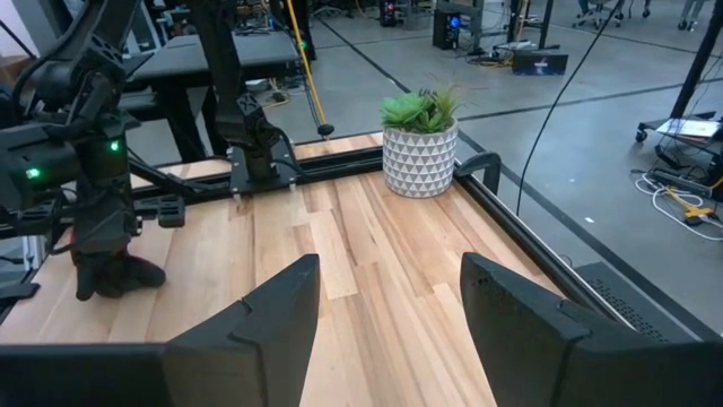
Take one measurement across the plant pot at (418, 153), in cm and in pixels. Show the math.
Actual size ≈ 12.4 cm
Edges: (383, 158), (453, 158)
Apparent size = 453 - 383 = 70 px
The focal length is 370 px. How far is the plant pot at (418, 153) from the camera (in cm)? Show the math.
Distance from the camera = focal length · actual size / apparent size = 370 · 12.4 / 70 = 65.5 cm
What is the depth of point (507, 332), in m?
0.079
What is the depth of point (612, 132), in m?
2.745
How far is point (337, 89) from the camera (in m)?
4.107
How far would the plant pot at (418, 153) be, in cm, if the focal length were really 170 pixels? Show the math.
Distance from the camera = focal length · actual size / apparent size = 170 · 12.4 / 70 = 30.1 cm
